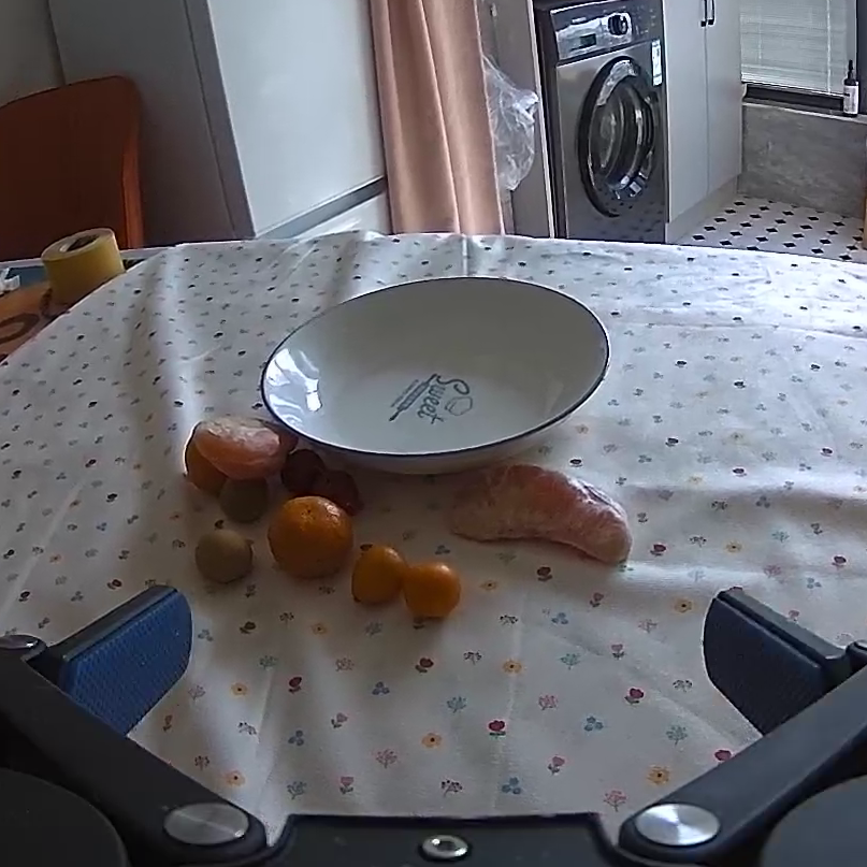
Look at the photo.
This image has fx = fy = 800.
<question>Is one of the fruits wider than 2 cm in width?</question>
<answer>yes</answer>
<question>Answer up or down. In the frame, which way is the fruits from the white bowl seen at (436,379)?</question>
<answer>down</answer>
